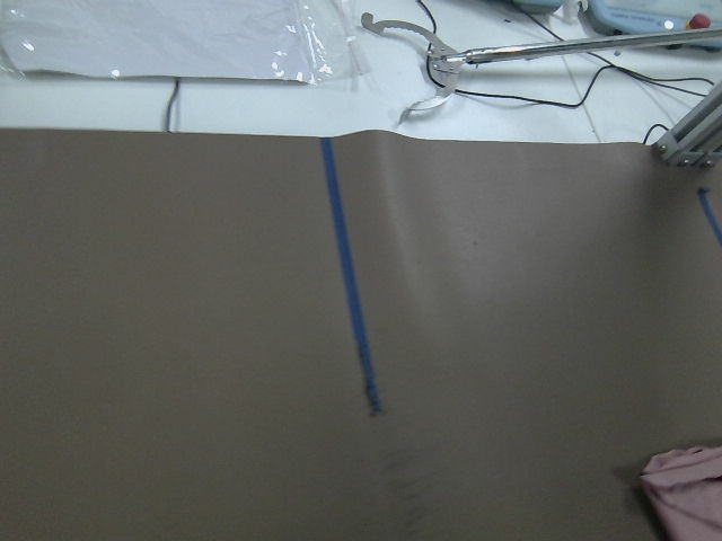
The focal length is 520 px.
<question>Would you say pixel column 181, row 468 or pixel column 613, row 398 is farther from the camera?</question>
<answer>pixel column 613, row 398</answer>
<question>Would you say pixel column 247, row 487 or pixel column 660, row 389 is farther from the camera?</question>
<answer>pixel column 660, row 389</answer>
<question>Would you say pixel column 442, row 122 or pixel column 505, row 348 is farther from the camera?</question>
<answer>pixel column 442, row 122</answer>
